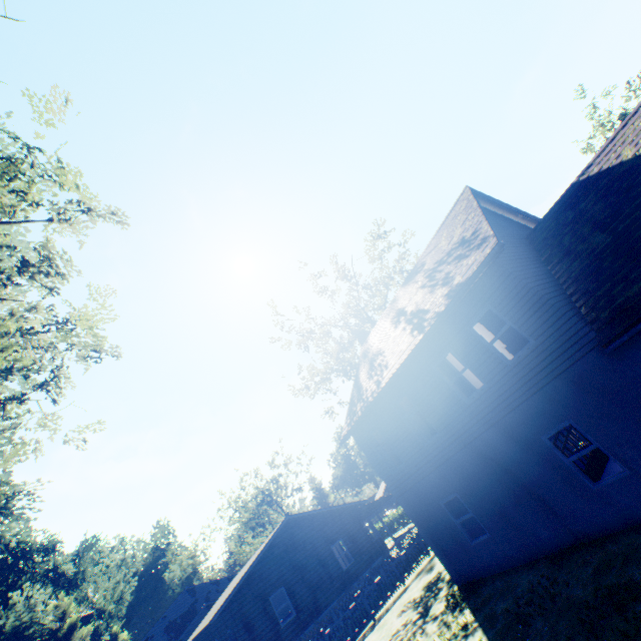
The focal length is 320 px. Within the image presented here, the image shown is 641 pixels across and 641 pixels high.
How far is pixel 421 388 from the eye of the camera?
1196 centimetres

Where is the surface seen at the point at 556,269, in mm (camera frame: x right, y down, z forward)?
(7607, -1631, 10336)

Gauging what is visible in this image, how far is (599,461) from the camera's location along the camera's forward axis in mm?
8367

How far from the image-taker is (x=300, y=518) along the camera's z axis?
23.1 metres

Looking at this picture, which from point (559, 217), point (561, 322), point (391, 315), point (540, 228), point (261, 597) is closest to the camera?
point (561, 322)

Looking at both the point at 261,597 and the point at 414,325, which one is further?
the point at 261,597

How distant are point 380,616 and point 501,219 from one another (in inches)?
773

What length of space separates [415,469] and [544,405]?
5.83 m

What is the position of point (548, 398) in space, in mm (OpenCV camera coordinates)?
(6282, 2140, 8836)

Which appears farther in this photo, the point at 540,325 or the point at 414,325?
the point at 414,325

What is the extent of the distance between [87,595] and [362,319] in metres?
53.4

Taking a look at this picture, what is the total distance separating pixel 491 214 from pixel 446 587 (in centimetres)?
1568

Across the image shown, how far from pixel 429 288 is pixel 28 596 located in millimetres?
59545

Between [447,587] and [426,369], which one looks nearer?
[426,369]

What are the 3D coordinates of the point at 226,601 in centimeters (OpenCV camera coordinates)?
(-528, 1585, 1808)

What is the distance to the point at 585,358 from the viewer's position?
26.5 feet

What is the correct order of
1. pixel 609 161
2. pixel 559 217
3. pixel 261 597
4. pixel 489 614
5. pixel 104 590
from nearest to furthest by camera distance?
pixel 489 614
pixel 609 161
pixel 559 217
pixel 261 597
pixel 104 590

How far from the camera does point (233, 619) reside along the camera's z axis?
1827cm

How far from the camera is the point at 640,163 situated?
29.3 feet

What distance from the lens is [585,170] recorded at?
36.8ft

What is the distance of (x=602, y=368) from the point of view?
7840mm

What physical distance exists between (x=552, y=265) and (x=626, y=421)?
5160mm

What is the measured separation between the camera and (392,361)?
13344mm
